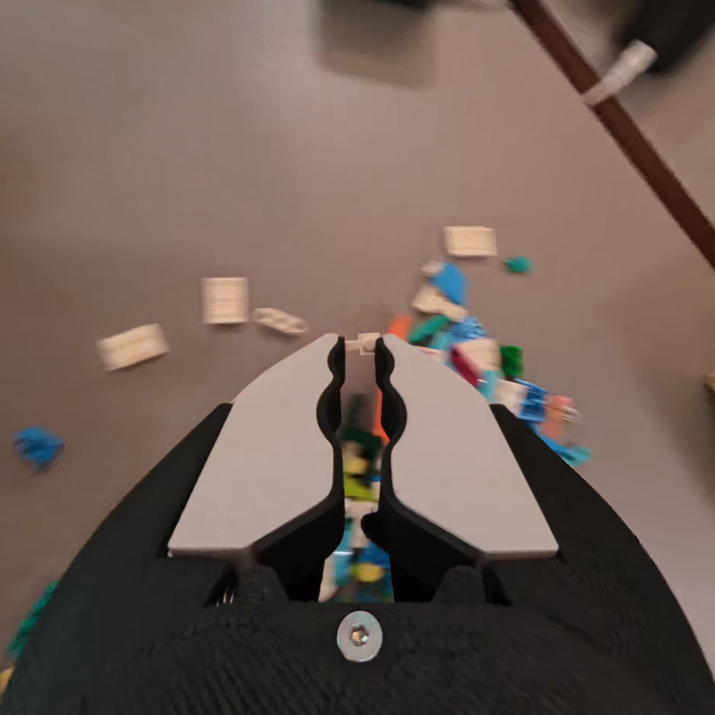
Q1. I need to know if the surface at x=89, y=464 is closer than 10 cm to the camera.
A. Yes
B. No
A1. B.

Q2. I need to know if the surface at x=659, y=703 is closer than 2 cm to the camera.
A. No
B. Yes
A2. A.

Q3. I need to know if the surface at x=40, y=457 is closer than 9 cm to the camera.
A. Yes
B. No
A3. B.

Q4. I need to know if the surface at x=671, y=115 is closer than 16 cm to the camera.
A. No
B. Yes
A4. A.

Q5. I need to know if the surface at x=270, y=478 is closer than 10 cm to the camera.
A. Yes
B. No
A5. A.

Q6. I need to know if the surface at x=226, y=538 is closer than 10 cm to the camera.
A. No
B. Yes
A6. B.

